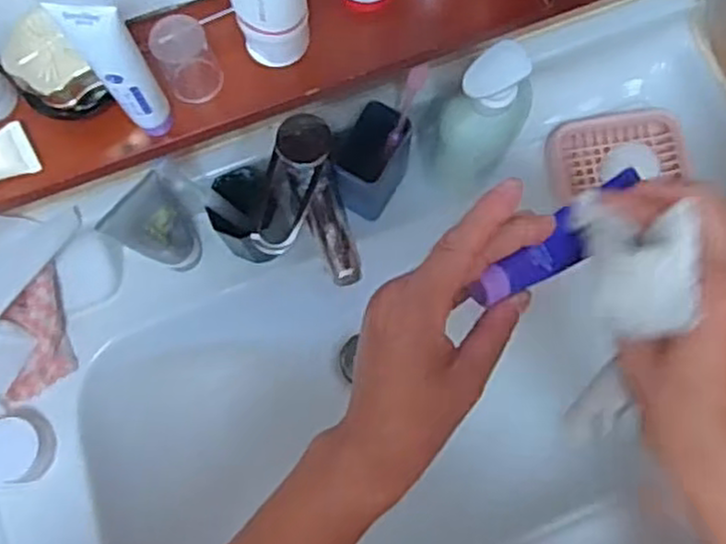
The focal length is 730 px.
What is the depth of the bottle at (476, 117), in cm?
59.7
